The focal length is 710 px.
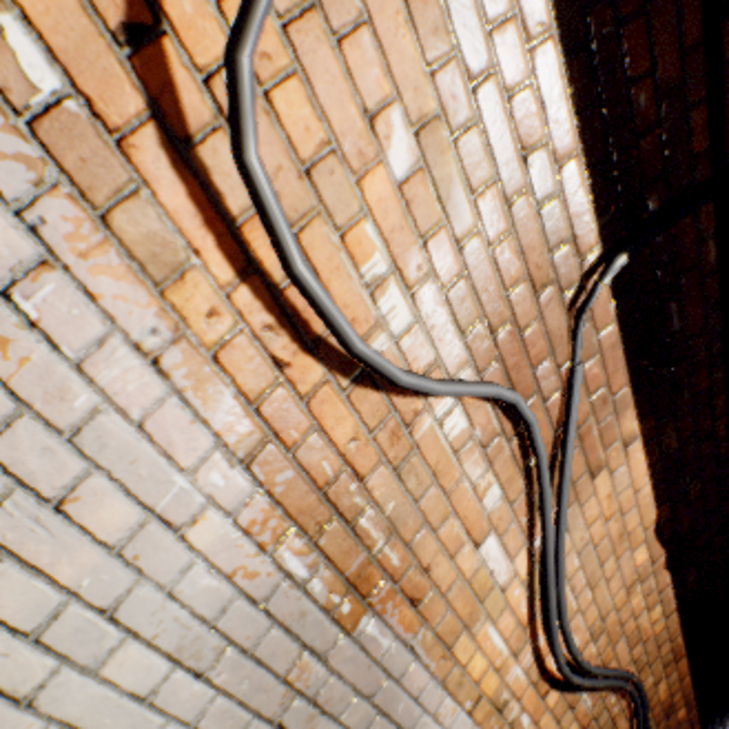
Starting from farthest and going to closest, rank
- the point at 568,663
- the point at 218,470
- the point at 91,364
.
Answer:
the point at 568,663 → the point at 218,470 → the point at 91,364

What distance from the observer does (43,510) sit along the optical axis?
1.28m

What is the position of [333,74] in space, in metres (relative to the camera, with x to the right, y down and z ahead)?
(-0.04, -0.55, 1.44)

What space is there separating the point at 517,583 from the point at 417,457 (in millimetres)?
884

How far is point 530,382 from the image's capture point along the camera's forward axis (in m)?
2.15

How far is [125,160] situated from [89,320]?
0.85 feet

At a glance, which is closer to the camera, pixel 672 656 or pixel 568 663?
pixel 568 663

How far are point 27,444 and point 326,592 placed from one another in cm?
84

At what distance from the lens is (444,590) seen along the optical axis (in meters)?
2.16

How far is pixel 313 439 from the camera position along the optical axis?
1.65 meters

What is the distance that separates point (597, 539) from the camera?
278 centimetres

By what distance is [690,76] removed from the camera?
1.89 meters

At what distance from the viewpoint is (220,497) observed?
1.51 m

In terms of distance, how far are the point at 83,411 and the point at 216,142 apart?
51 cm

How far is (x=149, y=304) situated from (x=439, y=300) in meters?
0.73

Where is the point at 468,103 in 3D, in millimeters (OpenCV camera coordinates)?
(251, -593, 1656)

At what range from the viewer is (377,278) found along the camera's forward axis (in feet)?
5.43

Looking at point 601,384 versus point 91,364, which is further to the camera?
point 601,384

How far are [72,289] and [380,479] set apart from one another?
2.88 ft

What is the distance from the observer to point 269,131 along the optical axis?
4.57ft

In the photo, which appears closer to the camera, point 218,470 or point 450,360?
point 218,470

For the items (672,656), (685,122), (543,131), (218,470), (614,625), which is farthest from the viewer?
(672,656)

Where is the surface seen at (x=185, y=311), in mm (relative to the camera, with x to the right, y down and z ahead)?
(-306, -89, 1368)
